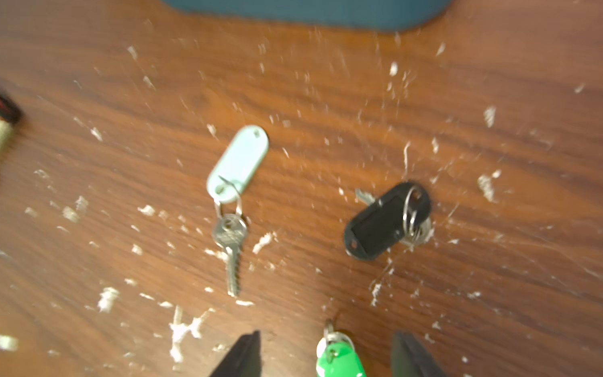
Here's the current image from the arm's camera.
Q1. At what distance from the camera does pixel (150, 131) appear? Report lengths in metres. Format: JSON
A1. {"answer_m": 0.207}

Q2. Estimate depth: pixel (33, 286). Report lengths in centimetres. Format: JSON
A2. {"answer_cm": 19.9}

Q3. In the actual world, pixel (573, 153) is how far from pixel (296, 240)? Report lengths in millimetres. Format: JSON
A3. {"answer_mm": 145}

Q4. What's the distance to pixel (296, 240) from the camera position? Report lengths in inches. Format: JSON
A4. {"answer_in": 6.0}

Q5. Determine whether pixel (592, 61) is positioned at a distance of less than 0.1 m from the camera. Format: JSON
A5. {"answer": false}

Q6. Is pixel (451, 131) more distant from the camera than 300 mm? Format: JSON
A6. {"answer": false}

